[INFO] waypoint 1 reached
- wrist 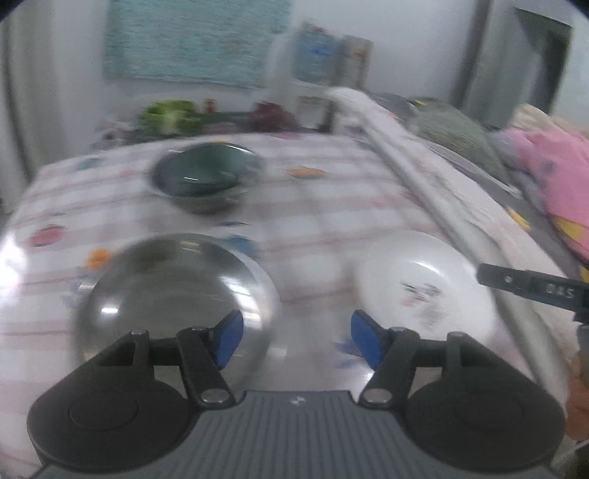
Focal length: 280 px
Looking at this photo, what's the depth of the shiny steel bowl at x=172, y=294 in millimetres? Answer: About 254 millimetres.
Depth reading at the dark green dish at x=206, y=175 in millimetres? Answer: About 363 millimetres.
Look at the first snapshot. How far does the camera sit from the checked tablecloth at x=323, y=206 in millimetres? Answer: About 406 millimetres.
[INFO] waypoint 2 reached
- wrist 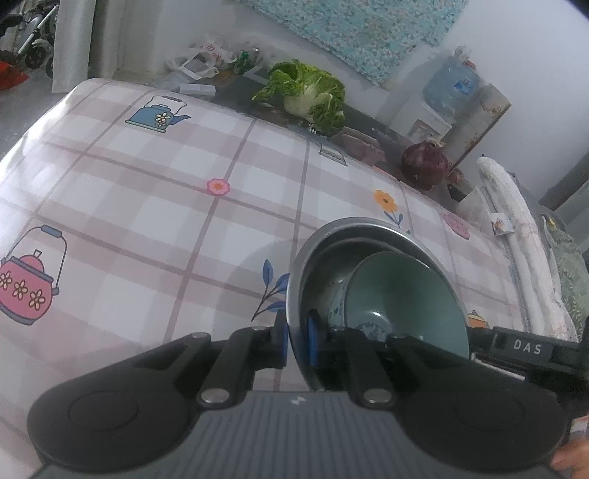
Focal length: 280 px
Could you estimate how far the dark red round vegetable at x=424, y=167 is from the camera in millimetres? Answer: About 467 millimetres.
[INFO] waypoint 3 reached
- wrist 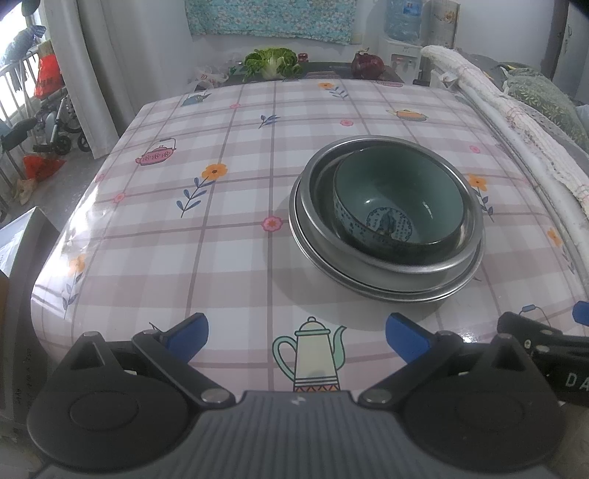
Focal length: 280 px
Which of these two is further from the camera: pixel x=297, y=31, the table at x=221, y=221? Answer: Pixel x=297, y=31.
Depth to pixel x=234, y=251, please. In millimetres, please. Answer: About 268 millimetres.
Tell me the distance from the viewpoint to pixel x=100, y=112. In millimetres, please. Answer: About 1129 millimetres.
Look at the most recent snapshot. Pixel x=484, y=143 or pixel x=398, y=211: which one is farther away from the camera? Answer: Pixel x=484, y=143.
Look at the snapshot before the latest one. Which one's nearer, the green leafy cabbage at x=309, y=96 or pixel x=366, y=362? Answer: Pixel x=366, y=362.
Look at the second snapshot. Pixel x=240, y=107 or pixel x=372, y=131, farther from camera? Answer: Pixel x=372, y=131.
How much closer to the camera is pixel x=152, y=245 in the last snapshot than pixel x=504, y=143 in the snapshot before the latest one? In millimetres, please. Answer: 1237 millimetres.
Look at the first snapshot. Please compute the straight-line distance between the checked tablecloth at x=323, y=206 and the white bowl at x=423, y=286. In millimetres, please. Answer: About 186 millimetres.
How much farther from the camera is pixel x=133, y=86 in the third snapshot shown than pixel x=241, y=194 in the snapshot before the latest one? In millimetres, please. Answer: 1063 millimetres.
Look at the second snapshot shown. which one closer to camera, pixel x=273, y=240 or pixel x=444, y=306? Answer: Pixel x=444, y=306.
